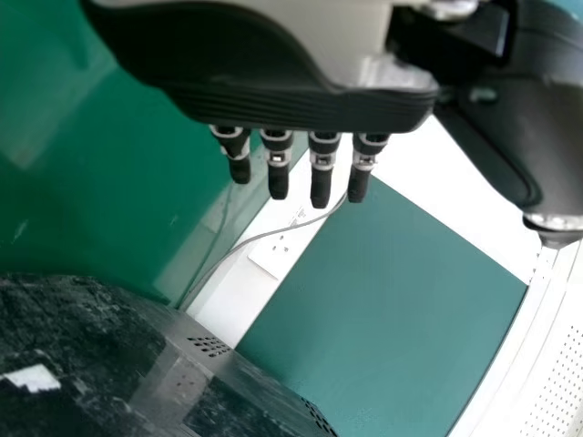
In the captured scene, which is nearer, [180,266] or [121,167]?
[121,167]

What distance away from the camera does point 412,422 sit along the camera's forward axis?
1.496ft

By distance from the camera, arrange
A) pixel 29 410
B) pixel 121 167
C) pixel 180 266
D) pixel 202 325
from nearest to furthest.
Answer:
pixel 29 410
pixel 121 167
pixel 180 266
pixel 202 325

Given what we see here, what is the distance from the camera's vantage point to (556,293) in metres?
0.52

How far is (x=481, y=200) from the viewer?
0.56m

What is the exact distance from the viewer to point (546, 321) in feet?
1.66

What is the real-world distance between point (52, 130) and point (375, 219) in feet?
1.48

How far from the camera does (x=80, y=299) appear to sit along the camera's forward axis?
7.40 inches

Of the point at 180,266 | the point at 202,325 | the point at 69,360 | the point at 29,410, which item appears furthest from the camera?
the point at 202,325

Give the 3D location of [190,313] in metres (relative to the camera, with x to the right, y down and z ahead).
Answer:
(-0.148, 0.147, 0.453)

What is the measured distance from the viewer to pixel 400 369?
0.48 metres

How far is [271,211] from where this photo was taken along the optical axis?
1.678ft

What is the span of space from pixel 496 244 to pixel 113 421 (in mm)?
581

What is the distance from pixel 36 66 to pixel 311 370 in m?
0.47

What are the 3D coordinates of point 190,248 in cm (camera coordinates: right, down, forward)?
(-11.9, 4.8, 37.5)

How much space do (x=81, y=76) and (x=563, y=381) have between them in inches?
29.95

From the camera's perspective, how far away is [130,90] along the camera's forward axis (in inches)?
7.77

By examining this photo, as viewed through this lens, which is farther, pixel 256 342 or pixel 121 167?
pixel 256 342

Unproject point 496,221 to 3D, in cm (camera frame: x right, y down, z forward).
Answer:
(32.8, 2.9, 54.7)

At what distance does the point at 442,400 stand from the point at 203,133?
49.7 cm

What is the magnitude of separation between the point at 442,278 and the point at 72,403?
51.2 cm

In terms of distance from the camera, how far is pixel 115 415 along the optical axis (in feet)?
0.39
